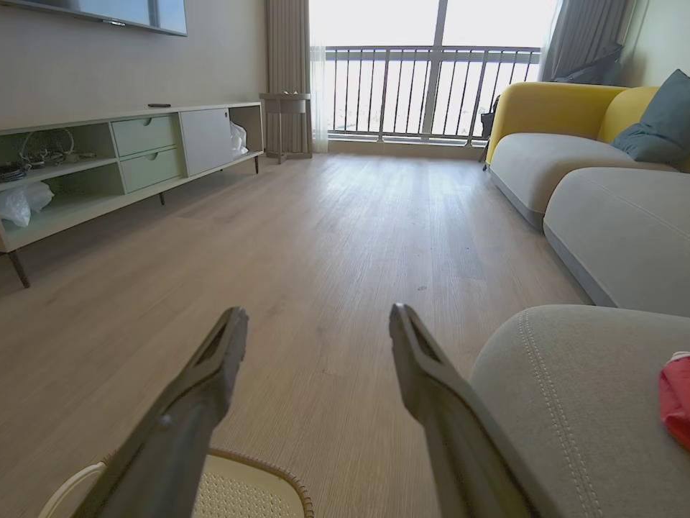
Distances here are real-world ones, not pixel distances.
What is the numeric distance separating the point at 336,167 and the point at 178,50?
52.28 inches

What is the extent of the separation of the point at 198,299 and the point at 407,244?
85.5 centimetres

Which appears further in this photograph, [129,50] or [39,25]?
[129,50]

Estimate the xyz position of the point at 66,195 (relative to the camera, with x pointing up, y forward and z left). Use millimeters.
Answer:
(264, 1364, 1153)

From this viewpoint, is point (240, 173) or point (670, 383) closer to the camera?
point (670, 383)

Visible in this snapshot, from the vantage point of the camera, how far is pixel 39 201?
44.86 inches

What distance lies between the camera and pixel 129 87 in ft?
5.61

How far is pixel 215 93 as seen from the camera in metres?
2.44

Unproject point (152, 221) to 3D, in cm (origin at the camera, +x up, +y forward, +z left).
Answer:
(17.9, 164.3, 92.8)

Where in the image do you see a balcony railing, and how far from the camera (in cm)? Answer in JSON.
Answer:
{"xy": [430, 86], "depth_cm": 322.7}

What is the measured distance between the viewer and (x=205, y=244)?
4.645ft

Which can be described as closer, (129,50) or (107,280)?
(107,280)

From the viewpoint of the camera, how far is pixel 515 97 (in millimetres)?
2391

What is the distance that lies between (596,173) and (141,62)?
6.957ft

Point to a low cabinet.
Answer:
(70, 172)

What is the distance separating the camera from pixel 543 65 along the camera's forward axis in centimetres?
288.5

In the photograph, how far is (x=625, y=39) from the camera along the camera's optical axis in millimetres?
2577

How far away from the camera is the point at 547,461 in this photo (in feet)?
1.05

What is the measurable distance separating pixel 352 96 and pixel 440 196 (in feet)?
5.72
